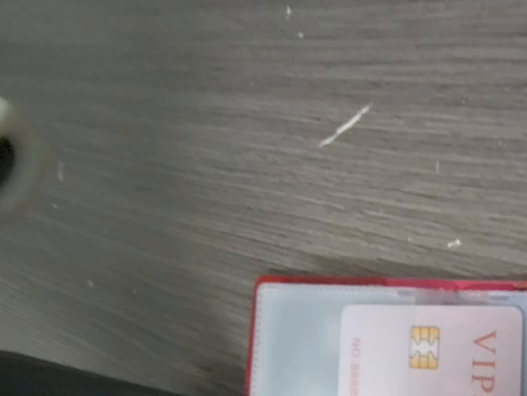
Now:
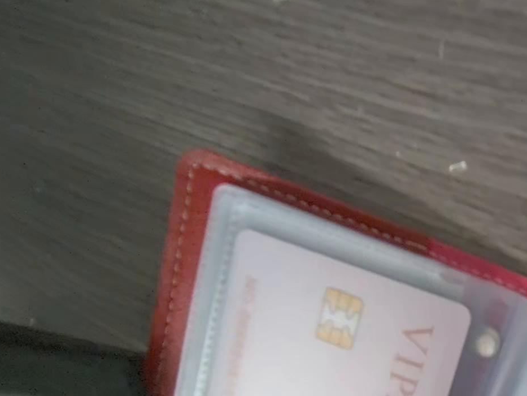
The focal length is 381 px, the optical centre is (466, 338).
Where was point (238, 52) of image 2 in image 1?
[293, 181]
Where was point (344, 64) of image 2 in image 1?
[369, 181]
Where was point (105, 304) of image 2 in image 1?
[179, 377]
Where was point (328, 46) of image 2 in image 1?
[357, 171]
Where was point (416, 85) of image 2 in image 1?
[420, 190]
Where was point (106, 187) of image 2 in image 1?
[188, 285]
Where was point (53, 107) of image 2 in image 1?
[153, 231]
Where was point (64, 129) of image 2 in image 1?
[160, 246]
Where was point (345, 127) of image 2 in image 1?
[371, 224]
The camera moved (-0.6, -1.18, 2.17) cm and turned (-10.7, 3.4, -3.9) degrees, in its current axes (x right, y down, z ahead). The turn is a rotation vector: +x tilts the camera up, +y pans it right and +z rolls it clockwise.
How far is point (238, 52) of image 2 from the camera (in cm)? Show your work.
Same point in image 1: (293, 181)
Lens distortion: small, but non-square pixels can throw off triangulation
Estimated depth ≈ 10.2 cm
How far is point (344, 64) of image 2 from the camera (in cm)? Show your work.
Same point in image 1: (369, 181)
Lens distortion: small, but non-square pixels can throw off triangulation
Estimated depth ≈ 9.3 cm
